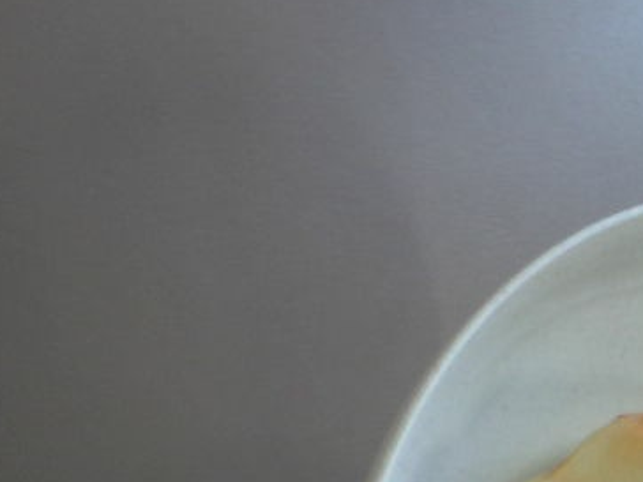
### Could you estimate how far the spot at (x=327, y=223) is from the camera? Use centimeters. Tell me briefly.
Roughly 26.2 centimeters.

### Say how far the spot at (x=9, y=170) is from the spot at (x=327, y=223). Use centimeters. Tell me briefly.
The distance is about 9.8 centimeters.

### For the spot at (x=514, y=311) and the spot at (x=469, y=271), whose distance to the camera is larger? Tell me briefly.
The spot at (x=469, y=271) is the more distant one.

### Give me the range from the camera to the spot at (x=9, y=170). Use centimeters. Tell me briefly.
Depth: 21.3 centimeters.

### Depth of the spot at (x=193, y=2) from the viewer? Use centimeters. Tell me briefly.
Depth: 24.1 centimeters.

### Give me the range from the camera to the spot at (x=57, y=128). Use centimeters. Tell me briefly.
22.0 centimeters.

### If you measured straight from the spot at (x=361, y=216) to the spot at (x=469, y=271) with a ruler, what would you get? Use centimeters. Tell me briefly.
Straight line: 4.8 centimeters.

